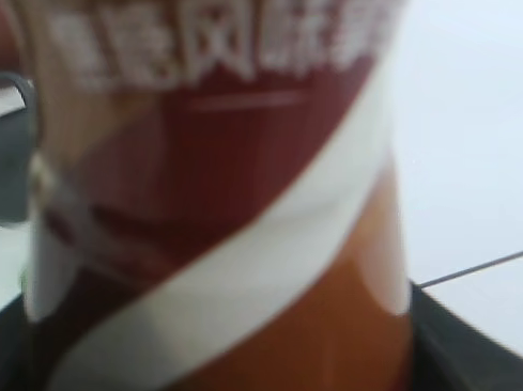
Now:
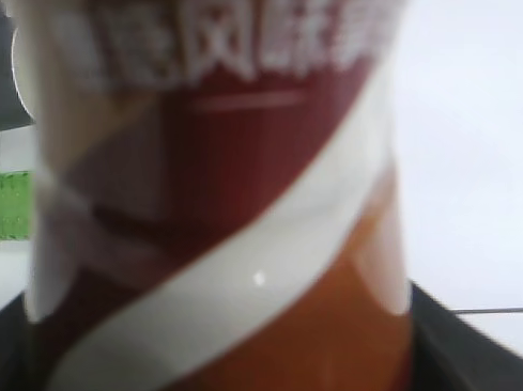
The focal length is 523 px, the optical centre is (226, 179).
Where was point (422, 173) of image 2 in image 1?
[485, 109]
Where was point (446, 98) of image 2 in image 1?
[484, 26]
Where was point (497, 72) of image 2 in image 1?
out of view
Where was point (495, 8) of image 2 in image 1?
out of view
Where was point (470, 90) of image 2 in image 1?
[506, 8]
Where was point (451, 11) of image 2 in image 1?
out of view
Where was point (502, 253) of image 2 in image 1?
out of view
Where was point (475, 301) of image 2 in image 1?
out of view
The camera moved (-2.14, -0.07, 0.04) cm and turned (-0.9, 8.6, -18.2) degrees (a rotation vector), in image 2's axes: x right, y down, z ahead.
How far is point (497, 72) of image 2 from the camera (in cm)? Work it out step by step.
In image 1: out of view, so can't triangulate
Depth by eye ≈ 56.5 cm
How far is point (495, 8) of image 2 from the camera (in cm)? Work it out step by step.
In image 1: out of view, so can't triangulate
Depth by eye ≈ 56.3 cm
